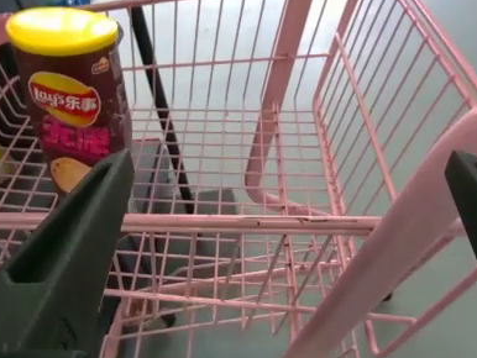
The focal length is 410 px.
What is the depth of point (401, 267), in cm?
17.9
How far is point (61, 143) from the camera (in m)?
0.273
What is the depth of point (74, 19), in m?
0.244
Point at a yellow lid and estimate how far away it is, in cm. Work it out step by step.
Position in the image: (51, 31)
Edges: (8, 32), (118, 32)
Apparent span = 118 - 8 = 110 px
Actual span: about 6.0 cm
Distance from the camera = focal length * actual span / apparent span = 410 * 6.0 / 110 = 22.4 cm
